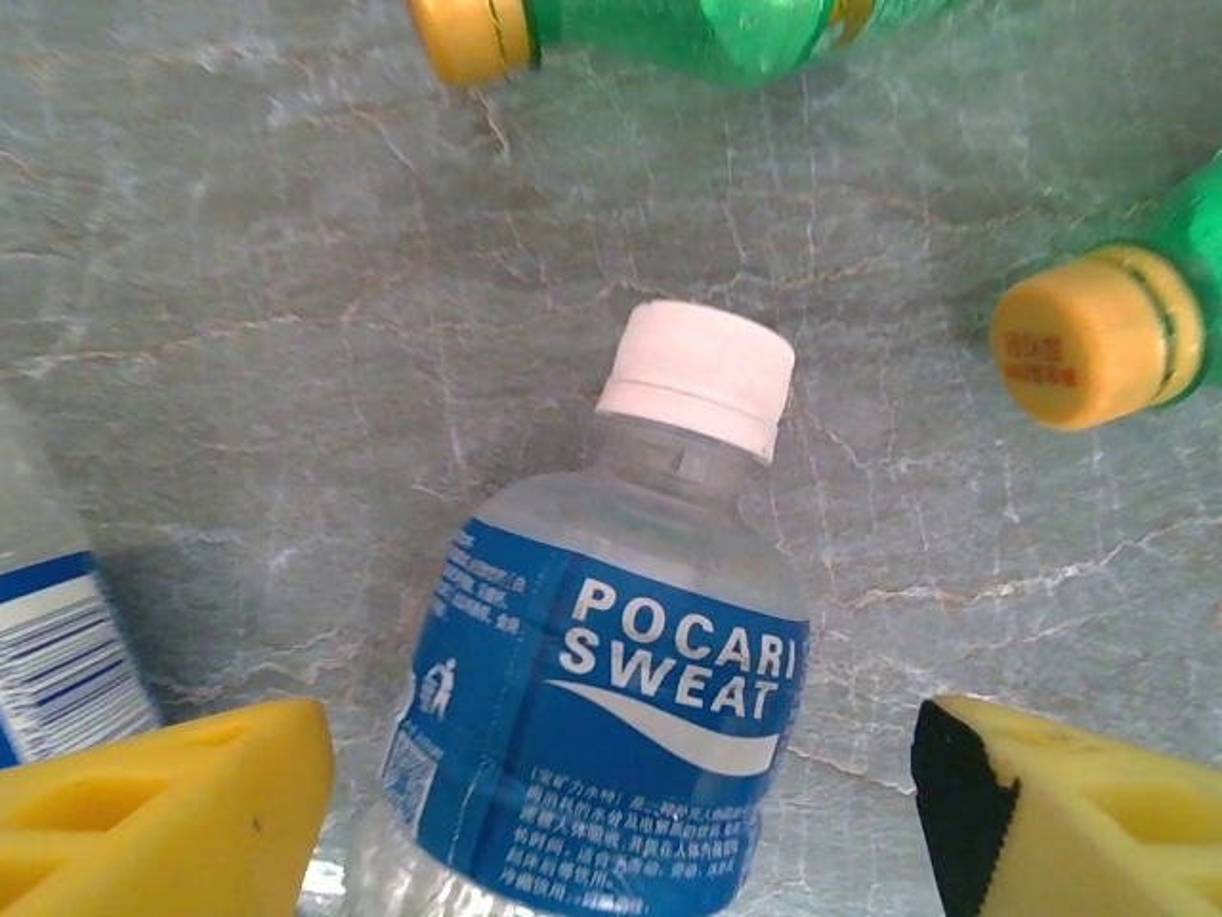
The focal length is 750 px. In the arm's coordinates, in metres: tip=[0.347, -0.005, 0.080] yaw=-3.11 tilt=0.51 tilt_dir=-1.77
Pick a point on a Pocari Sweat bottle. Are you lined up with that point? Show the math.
Pocari Sweat bottle: at (631, 631)
Spot straight below the gripper: (608, 729)
Error right in the picture ≈ 0.003 m
Error up in the picture ≈ 0.012 m
Picture right, in the arm's axes = (cos(yaw), sin(yaw)) = (cos(-3.11), sin(-3.11)) = (-1.000, -0.032)
Picture up, in the arm's axes = (-sin(yaw), cos(yaw)) = (0.032, -1.000)
Move = error right * picture right + error up * picture up = 0.003 * (-1.000, -0.032) + 0.012 * (0.032, -1.000) = (-0.003, -0.012) m
New position = tip + move = (0.347, -0.005) + (-0.003, -0.012) = (0.344, -0.017) m
Distance to move = sqrt((-0.003)^2 + (-0.012)^2) = 0.012 m
Lined up (within 0.02 m)? 0.012 < 0.02, so yes
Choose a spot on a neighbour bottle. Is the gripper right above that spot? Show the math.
Neighbour bottle: at (58, 650)
Spot straight below the gripper: (608, 729)
Error right in the picture ≈ -0.084 m
Error up in the picture ≈ 0.007 m
Picture right, in the arm's axes = (cos(yaw), sin(yaw)) = (cos(-3.11), sin(-3.11)) = (-1.000, -0.032)
Picture up, in the arm's axes = (-sin(yaw), cos(yaw)) = (0.032, -1.000)
Move = error right * picture right + error up * picture up = -0.084 * (-1.000, -0.032) + 0.007 * (0.032, -1.000) = (0.084, -0.004) m
New position = tip + move = (0.347, -0.005) + (0.084, -0.004) = (0.431, -0.009) m
Distance to move = sqrt(0.084^2 + (-0.004)^2) = 0.084 m
Lined up (within 0.02 m)? 0.084 >= 0.02, so no
